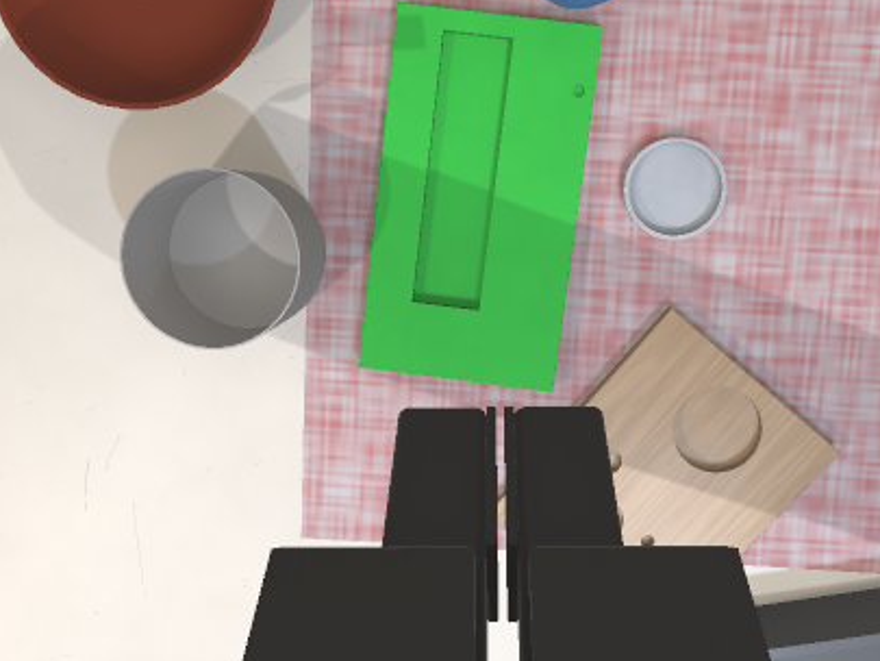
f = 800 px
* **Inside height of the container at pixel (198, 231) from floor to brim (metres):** 0.054 meters
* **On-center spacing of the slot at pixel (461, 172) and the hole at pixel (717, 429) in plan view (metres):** 0.192 meters
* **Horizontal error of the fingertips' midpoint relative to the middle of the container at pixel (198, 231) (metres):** 0.137 meters
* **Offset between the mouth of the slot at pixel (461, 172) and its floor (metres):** 0.007 meters
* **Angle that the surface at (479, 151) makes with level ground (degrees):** 0°
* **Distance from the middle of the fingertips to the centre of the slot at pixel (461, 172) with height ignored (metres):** 0.050 meters
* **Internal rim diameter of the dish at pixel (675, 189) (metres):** 0.048 meters
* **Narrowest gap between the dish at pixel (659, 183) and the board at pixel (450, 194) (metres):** 0.022 meters
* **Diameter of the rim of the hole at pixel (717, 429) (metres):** 0.047 meters
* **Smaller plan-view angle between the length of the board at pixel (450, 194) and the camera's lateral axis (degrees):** 83°
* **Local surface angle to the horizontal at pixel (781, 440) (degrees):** 0°
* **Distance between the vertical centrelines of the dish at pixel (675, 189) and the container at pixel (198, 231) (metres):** 0.229 meters
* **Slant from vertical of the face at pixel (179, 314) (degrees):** 1°
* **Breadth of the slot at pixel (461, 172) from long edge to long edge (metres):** 0.036 meters
